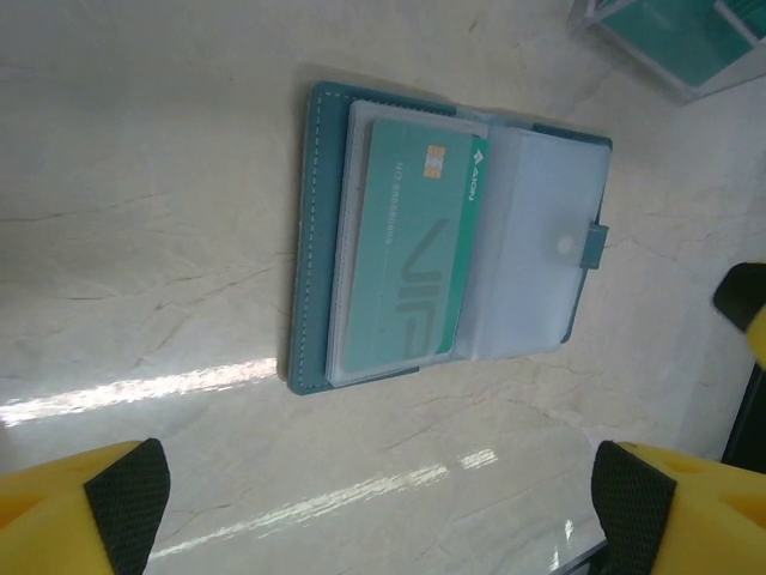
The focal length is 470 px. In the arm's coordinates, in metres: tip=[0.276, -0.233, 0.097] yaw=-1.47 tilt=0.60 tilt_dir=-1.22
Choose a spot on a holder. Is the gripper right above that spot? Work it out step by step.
Holder: pixel (545, 252)
Going straight down, the gripper lands at: (245, 335)
Gap right in the image ≈ 0.130 m
Gap up in the image ≈ 0.013 m
Image right, in the arm's axes = (cos(yaw), sin(yaw)) = (cos(-1.47), sin(-1.47)) = (0.101, -0.995)
Image up, in the arm's axes = (-sin(yaw), cos(yaw)) = (0.995, 0.101)
Move = gap right · image right + gap up · image up = 0.130 · (0.101, -0.995) + 0.013 · (0.995, 0.101) = (0.026, -0.128) m
Goal = tip + move = (0.276, -0.233) + (0.026, -0.128) = (0.302, -0.361) m
Length of the move = √(0.026² + (-0.128)²) = 0.131 m
Lined up (within 0.02 m)? 0.131 ≥ 0.02, so no
